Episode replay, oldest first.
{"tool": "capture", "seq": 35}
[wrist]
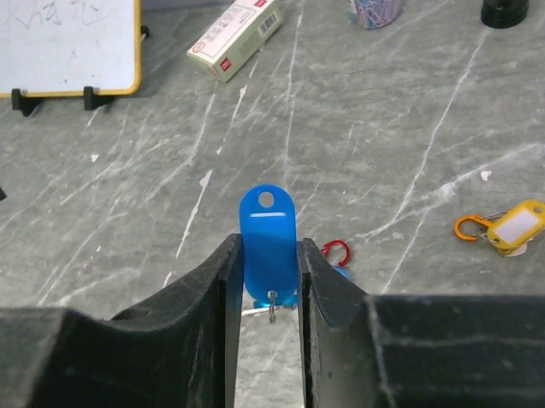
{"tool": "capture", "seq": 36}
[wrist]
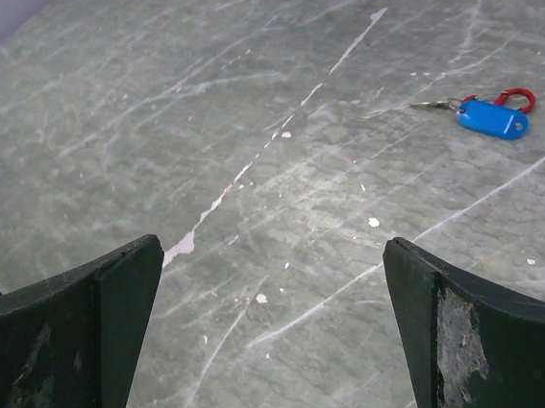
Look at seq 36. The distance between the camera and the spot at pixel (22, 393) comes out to 7 cm.
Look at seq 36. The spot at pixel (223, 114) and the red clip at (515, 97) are 25 cm apart.
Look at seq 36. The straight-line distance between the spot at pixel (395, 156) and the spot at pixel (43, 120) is 40 cm.
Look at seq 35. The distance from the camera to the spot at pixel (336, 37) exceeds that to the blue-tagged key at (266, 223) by 28 cm.
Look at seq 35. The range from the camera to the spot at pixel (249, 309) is 32 cm.
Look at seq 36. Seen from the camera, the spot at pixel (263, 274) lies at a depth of 27 cm.
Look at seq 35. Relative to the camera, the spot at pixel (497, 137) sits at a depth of 31 cm.
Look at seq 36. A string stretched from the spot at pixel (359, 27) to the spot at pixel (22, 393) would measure 38 cm.
